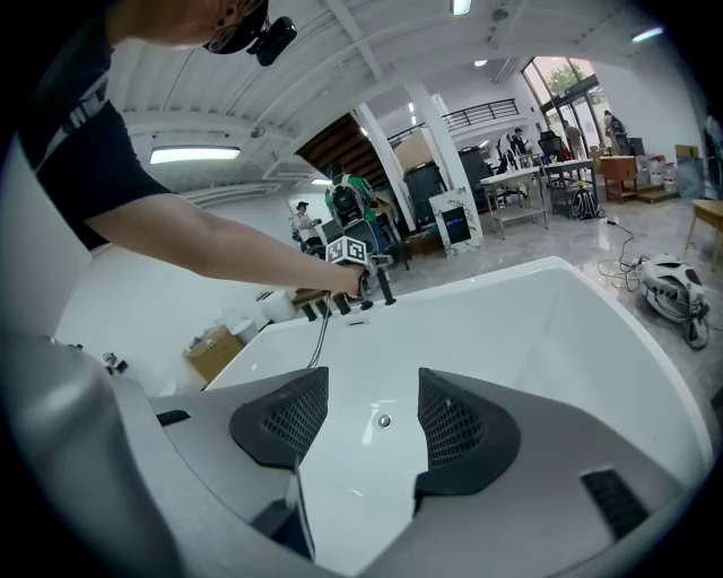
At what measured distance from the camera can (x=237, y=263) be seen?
22.4 cm

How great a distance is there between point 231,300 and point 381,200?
115.04 inches

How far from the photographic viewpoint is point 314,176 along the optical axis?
4008 millimetres

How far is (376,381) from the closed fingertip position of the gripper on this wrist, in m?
0.658

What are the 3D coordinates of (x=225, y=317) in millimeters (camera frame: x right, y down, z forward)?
(-2168, 477, 2083)

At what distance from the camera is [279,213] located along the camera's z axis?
372.7 cm

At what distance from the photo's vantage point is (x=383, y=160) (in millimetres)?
2441

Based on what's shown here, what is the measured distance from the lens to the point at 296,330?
2.616 ft

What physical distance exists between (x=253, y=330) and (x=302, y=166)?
370.3cm

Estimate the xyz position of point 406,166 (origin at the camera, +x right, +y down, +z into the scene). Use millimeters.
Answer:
(846, -2843, 3535)

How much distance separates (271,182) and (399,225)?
115.57 inches

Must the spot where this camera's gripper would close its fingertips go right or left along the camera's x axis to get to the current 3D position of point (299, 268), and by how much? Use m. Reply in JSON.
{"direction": "left", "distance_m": 0.125}

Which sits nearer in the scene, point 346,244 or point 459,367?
point 346,244

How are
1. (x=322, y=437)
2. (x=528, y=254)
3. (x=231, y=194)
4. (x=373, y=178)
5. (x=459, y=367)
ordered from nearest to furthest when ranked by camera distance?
1. (x=459, y=367)
2. (x=322, y=437)
3. (x=528, y=254)
4. (x=231, y=194)
5. (x=373, y=178)

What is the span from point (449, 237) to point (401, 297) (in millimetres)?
1805

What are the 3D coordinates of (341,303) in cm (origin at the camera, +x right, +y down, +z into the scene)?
(-11.6, 7.0, 68.3)

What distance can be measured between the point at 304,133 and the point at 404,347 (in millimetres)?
3329

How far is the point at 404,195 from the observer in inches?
104.00

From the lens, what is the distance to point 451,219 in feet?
6.314

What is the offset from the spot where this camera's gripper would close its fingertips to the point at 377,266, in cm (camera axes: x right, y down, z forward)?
(2.8, -10.6, 36.8)

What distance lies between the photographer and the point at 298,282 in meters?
0.315

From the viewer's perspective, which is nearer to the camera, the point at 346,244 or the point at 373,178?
the point at 346,244

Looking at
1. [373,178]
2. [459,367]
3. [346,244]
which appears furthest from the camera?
[373,178]

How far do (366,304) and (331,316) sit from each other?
0.184 metres

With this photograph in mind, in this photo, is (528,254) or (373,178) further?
(373,178)

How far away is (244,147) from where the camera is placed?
6.115ft

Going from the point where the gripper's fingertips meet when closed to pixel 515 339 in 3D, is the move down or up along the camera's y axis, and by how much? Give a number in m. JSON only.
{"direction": "down", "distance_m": 0.109}
